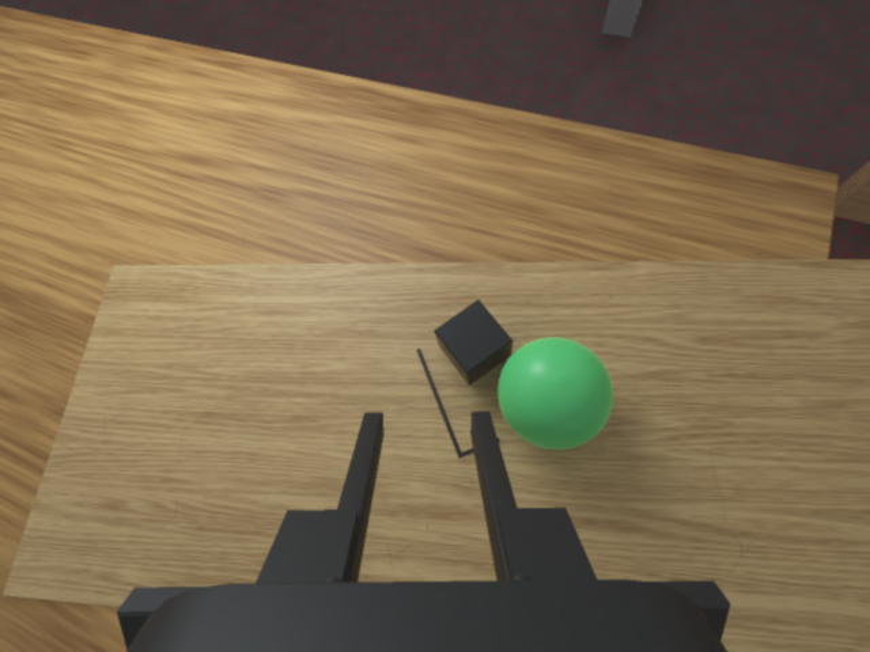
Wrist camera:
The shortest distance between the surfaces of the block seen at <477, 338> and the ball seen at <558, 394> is 7 millimeters.
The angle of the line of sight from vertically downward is 21°.
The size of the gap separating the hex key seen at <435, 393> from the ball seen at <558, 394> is 18 millimeters.
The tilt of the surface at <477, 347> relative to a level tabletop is 0°.
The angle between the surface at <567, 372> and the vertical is 80°.
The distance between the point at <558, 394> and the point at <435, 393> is 97 millimeters.
